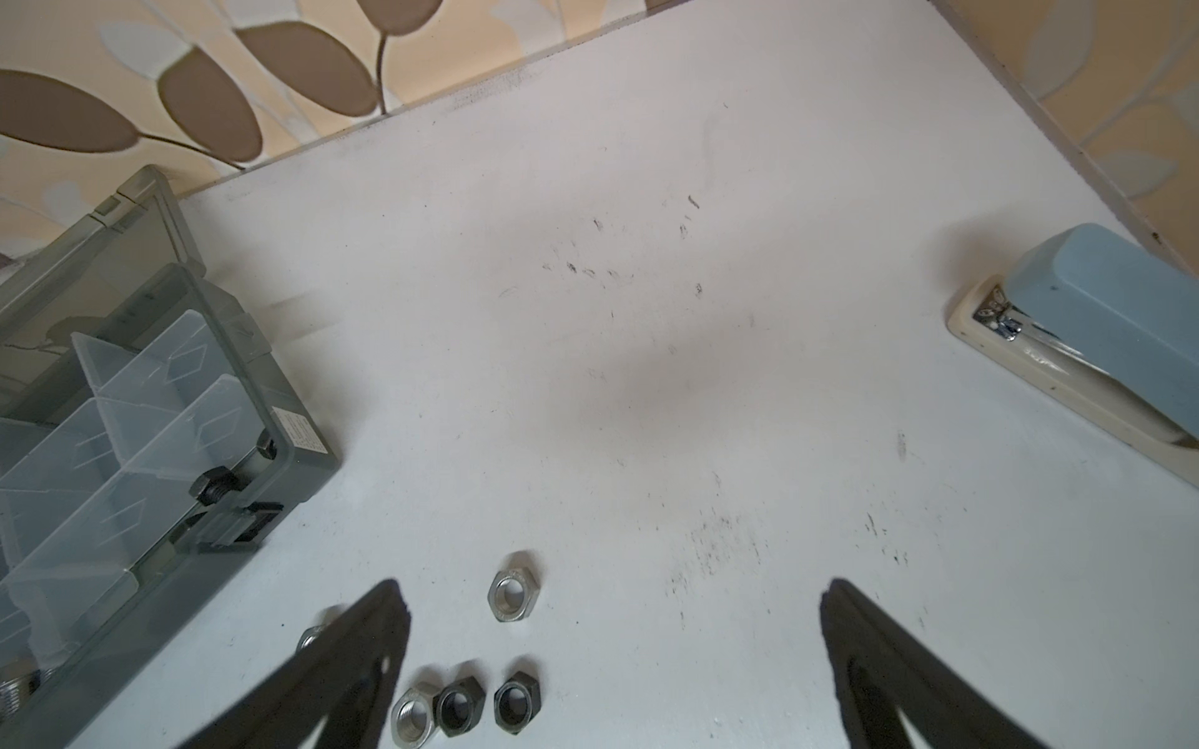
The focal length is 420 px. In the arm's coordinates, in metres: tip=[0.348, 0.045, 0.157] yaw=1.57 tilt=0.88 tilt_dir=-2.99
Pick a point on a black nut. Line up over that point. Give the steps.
Black nut: at (459, 700)
Going straight down, the gripper lands at: (661, 579)
Offset right in the image ≈ -0.110 m
Offset up in the image ≈ -0.056 m
Image right, in the arm's axes = (cos(yaw), sin(yaw)) = (cos(1.57), sin(1.57)) = (0.001, 1.000)
Image up, in the arm's axes = (-sin(yaw), cos(yaw)) = (-1.000, 0.001)
Move = offset right × image right + offset up × image up = -0.110 × (0.001, 1.000) + (-0.056) × (-1.000, 0.001) = (0.056, -0.110) m
Target = tip + move = (0.348, 0.045) + (0.056, -0.110) = (0.404, -0.065) m
Distance to move = √(0.056² + (-0.110)²) = 0.123 m
Lined up before moving (within 0.02 m)? 0.123 ≥ 0.02, so no
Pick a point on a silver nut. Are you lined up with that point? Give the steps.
Silver nut: at (514, 591)
Going straight down, the gripper lands at: (661, 579)
Offset right in the image ≈ -0.084 m
Offset up in the image ≈ -0.007 m
Image right, in the arm's axes = (cos(yaw), sin(yaw)) = (cos(1.57), sin(1.57)) = (0.001, 1.000)
Image up, in the arm's axes = (-sin(yaw), cos(yaw)) = (-1.000, 0.001)
Move = offset right × image right + offset up × image up = -0.084 × (0.001, 1.000) + (-0.007) × (-1.000, 0.001) = (0.007, -0.084) m
Target = tip + move = (0.348, 0.045) + (0.007, -0.084) = (0.355, -0.039) m
Distance to move = √(0.007² + (-0.084)²) = 0.084 m
Lined up (within 0.02 m)? 0.084 ≥ 0.02, so no
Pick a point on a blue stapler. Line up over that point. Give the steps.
Blue stapler: at (1088, 321)
Going straight down, the gripper lands at: (661, 579)
Offset right in the image ≈ 0.194 m
Offset up in the image ≈ 0.100 m
Image right, in the arm's axes = (cos(yaw), sin(yaw)) = (cos(1.57), sin(1.57)) = (0.001, 1.000)
Image up, in the arm's axes = (-sin(yaw), cos(yaw)) = (-1.000, 0.001)
Move = offset right × image right + offset up × image up = 0.194 × (0.001, 1.000) + 0.100 × (-1.000, 0.001) = (-0.100, 0.194) m
Target = tip + move = (0.348, 0.045) + (-0.100, 0.194) = (0.248, 0.239) m
Distance to move = √((-0.100)² + 0.194²) = 0.218 m
Lined up before moving (within 0.02 m)? 0.218 ≥ 0.02, so no
